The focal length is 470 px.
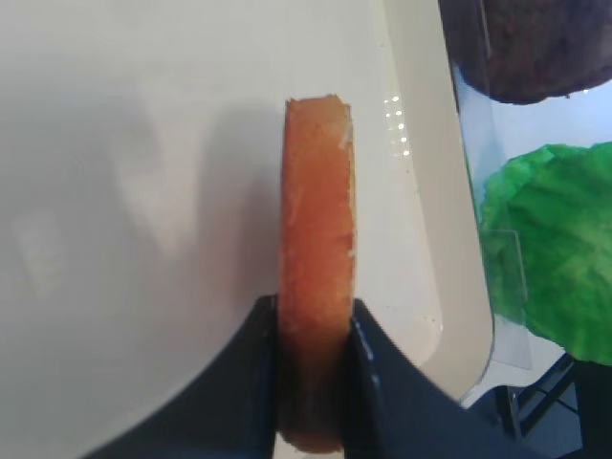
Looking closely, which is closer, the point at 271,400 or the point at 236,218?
the point at 271,400

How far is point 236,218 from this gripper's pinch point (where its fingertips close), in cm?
6.3

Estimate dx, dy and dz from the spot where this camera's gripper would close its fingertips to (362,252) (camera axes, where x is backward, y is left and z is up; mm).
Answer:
(-94, -25, 7)

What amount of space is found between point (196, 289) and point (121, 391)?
1.52 inches

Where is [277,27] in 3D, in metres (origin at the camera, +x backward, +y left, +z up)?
(-0.181, 0.011, 0.070)

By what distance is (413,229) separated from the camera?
0.787 ft

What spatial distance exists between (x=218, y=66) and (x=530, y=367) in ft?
0.788

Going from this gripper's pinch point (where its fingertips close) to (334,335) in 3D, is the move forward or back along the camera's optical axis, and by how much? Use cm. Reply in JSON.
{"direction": "back", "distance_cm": 2.7}

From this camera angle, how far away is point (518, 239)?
0.271m

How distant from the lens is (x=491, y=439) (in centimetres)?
6.2

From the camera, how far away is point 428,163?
0.240 metres

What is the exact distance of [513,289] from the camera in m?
0.270

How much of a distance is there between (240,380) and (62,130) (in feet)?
0.324

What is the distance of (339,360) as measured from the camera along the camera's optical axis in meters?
0.094

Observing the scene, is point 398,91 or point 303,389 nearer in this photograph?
point 303,389

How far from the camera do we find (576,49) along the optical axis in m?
0.205

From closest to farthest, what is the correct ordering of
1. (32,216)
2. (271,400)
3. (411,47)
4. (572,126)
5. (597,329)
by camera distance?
(271,400) < (32,216) < (411,47) < (597,329) < (572,126)

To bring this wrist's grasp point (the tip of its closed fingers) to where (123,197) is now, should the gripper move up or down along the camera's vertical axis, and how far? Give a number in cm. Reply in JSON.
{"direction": "up", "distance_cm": 3.1}

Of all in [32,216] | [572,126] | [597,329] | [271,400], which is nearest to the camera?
[271,400]

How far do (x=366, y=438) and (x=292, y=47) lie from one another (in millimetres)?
150

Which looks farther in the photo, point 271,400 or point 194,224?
point 194,224

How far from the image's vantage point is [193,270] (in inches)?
6.43

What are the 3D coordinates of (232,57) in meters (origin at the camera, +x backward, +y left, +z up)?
(-0.170, 0.027, 0.054)

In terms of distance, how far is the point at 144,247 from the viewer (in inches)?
6.03

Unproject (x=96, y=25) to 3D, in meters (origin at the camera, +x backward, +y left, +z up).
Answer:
(-0.142, 0.064, 0.055)

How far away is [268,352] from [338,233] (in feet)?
0.087
